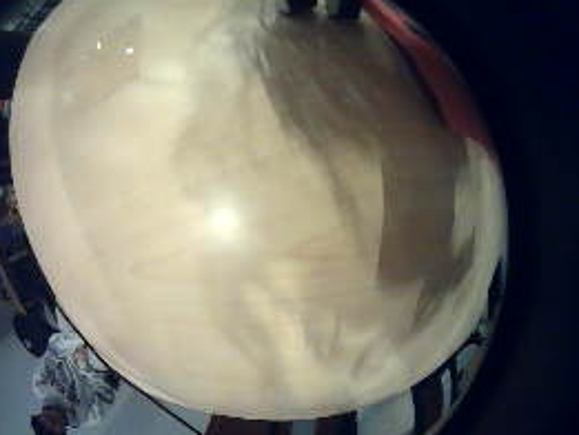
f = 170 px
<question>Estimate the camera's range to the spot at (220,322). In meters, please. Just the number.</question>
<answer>0.063</answer>
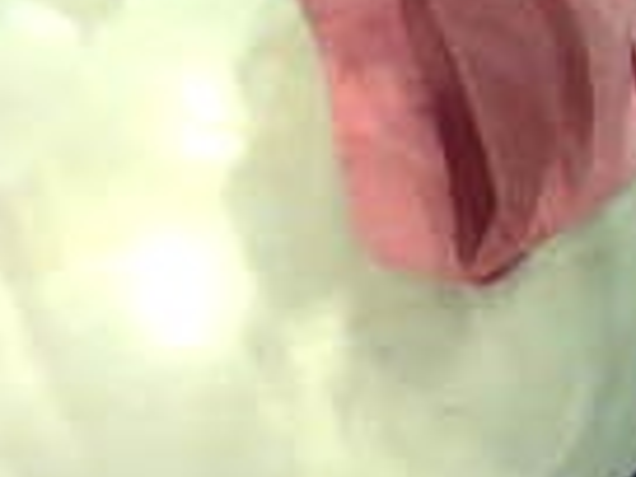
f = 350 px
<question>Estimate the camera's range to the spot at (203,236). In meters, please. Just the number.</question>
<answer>0.144</answer>
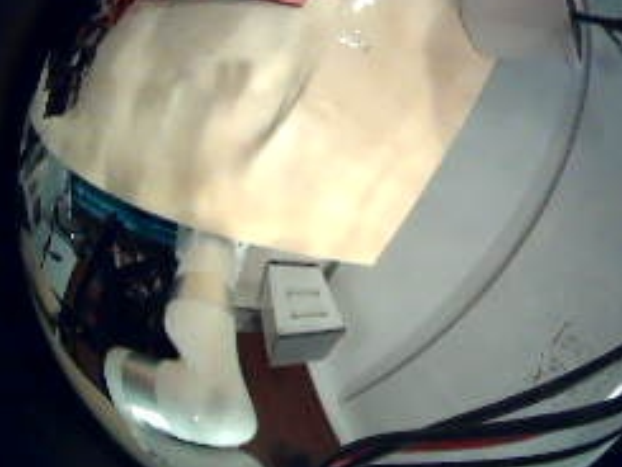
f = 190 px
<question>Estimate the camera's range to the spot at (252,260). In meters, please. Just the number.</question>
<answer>1.414</answer>
